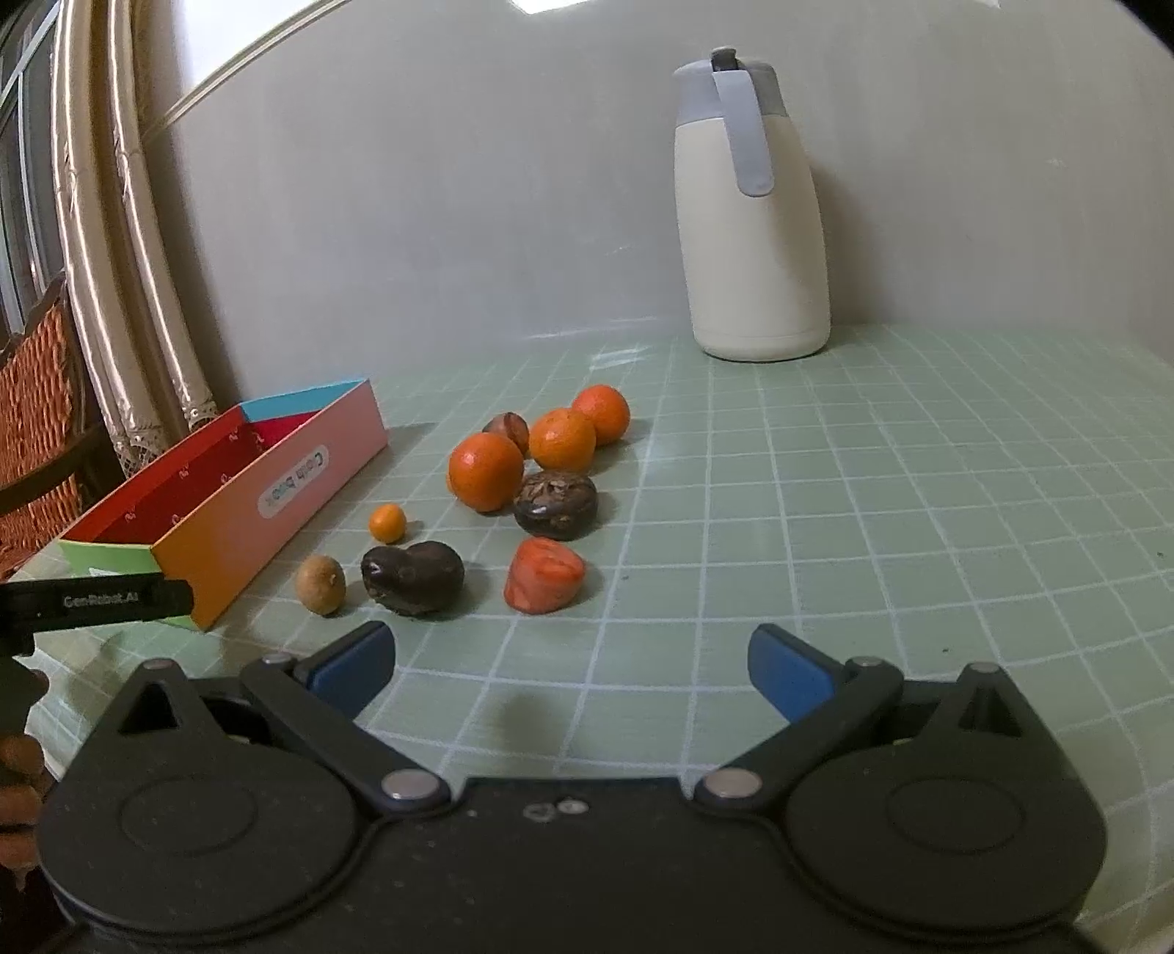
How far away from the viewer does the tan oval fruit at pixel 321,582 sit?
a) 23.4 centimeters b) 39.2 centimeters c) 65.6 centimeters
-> a
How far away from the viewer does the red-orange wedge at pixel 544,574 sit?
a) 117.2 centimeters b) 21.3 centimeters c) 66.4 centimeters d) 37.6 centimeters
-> b
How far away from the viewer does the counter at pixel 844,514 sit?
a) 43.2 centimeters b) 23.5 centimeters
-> b
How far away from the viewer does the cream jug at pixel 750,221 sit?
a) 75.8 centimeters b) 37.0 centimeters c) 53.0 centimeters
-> b
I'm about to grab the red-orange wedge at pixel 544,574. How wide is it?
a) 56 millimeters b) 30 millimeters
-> b
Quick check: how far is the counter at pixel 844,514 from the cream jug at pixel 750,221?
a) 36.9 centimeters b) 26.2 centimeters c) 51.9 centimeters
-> b
